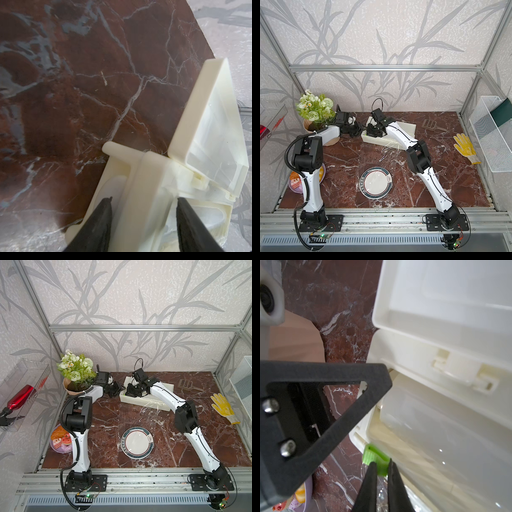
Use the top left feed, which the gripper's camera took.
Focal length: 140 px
Estimate the distance from the camera to the spot at pixel x=35, y=112. Measure in centimetres. 10 cm
What's the camera depth reading for the spot at pixel x=180, y=220? Measure in centimetres. 8 cm
From where this photo was taken, how far away is the spot at pixel x=183, y=57? Measure in centimetres. 22 cm
Say the depth of the spot at pixel x=12, y=104. Measure in centimetres. 10 cm
What's the distance to the spot at pixel x=189, y=62 from the camera position? Measure in centimetres. 23 cm
Estimate, in the real 3D scene, the distance from the spot at pixel x=189, y=62 to the spot at pixel x=12, y=104. Measure in centimetres. 24 cm
Tell me how far into the scene the spot at pixel x=7, y=202 sits, measured from the camera. Measure in centimetres. 10 cm
Roughly how far is the spot at pixel x=180, y=220 from the spot at pixel x=183, y=57 in the actual scene? Measure in centimetres. 21 cm
